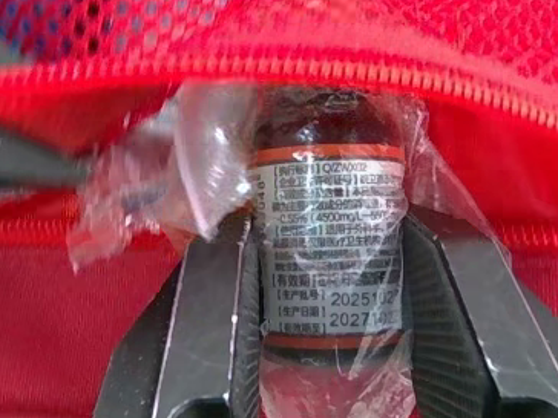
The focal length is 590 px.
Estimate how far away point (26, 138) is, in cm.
7.4
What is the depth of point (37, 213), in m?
0.11
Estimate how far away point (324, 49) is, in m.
0.08
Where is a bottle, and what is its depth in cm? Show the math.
Position in the image: (327, 164)
Edges: (258, 226), (399, 226)
Size in the image = 399 - 258 = 141 px
True size ≈ 2.1 cm
Distance = focal length × true size / size in the image = 590 × 2.1 / 141 = 8.8 cm
